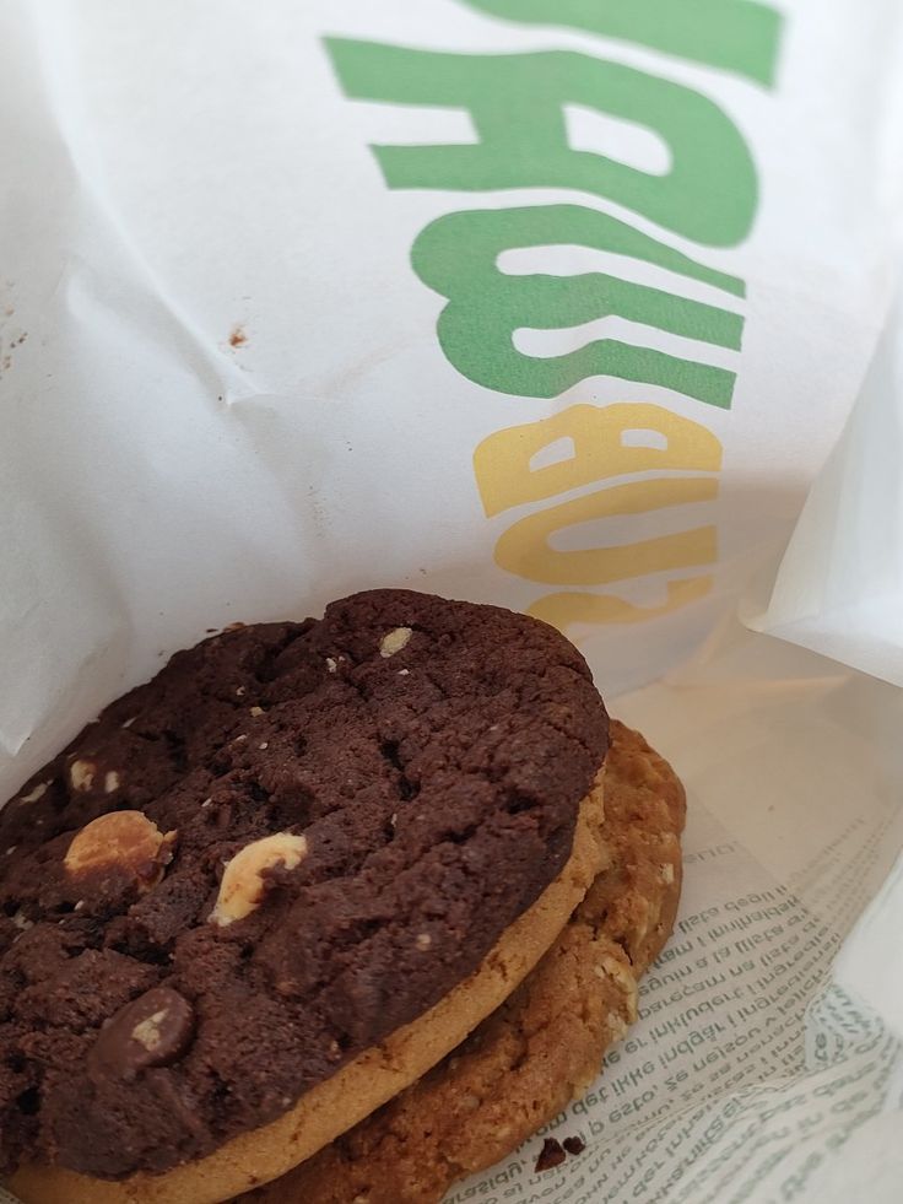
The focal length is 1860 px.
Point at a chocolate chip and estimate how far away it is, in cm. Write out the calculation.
Position in the image: (144, 1034)
Opposite edges: (90, 1068), (190, 1004)
Size in the image = √((190 - 90)² + (1068 - 1004)²) = 119 px
Actual size ≈ 1.4 cm
Depth = focal length · actual size / size in the image = 1860 · 1.4 / 119 = 21.9 cm
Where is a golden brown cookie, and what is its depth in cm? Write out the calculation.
Position in the image: (362, 1072)
Opposite edges: (23, 1199), (603, 860)
Size in the image = √((603 - 23)² + (1199 - 860)²) = 672 px
Actual size ≈ 8.0 cm
Depth = focal length · actual size / size in the image = 1860 · 8.0 / 672 = 22.1 cm
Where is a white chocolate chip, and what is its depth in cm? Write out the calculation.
Position in the image: (122, 848)
Opposite edges: (69, 846), (171, 851)
Size in the image = √((171 - 69)² + (851 - 846)²) = 102 px
Actual size ≈ 1.3 cm
Depth = focal length · actual size / size in the image = 1860 · 1.3 / 102 = 23.7 cm
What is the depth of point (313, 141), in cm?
22.4
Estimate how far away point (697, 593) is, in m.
0.297
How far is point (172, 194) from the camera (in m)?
0.229
